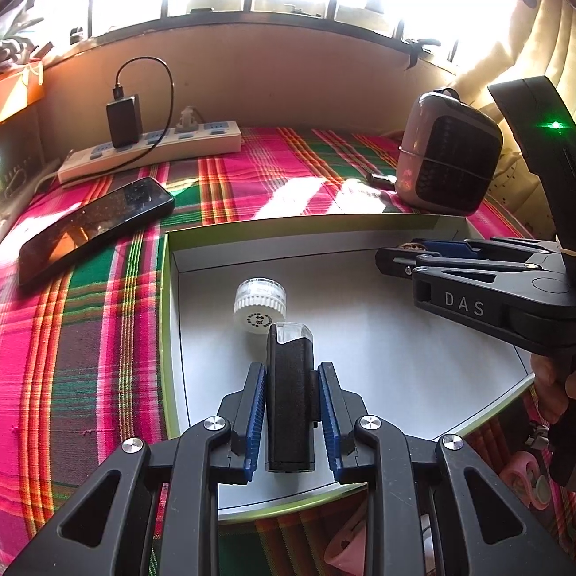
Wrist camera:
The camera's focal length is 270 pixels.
1. Shifting my gaze from the dark phone to the ribbed white lid in this shot, do my eyes move right or left?
Right
2. Is the strip of image to the left of the dark phone narrower than the strip to its right?
Yes
